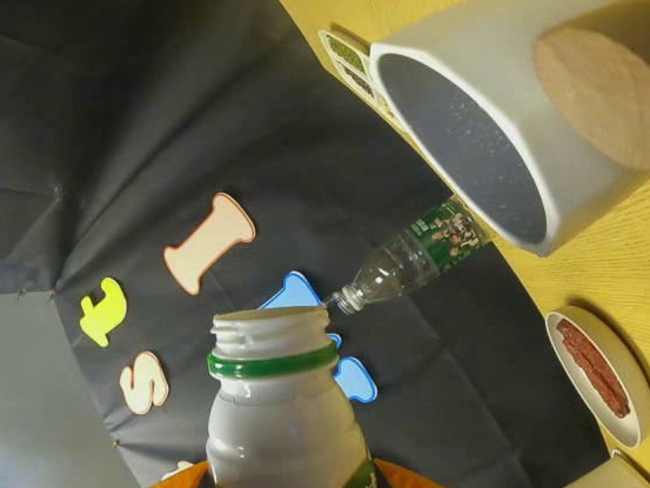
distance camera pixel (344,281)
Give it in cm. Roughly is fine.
about 81 centimeters
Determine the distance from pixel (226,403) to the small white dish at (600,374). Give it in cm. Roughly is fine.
about 38 centimeters
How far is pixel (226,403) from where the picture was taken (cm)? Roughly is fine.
about 10 centimeters
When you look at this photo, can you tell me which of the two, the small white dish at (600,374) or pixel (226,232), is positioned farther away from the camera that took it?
pixel (226,232)
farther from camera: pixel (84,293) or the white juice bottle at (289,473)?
pixel (84,293)
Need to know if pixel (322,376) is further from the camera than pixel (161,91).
no
